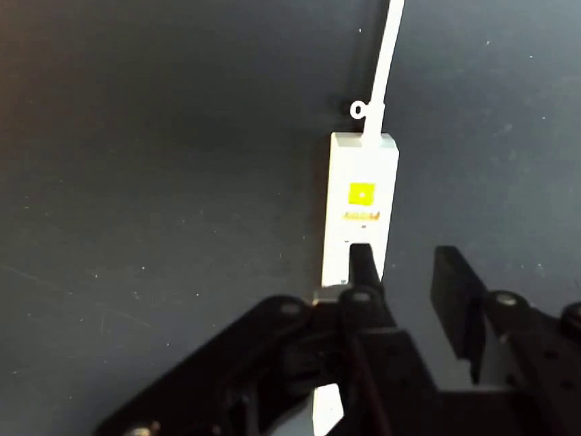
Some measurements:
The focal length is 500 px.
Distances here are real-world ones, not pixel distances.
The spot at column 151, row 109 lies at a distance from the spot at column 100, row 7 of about 7.8 cm.
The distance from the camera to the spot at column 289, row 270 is 47.2 cm.
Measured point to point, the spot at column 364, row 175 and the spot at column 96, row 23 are 22.6 cm apart.
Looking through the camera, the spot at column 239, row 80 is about 38.8 cm away.
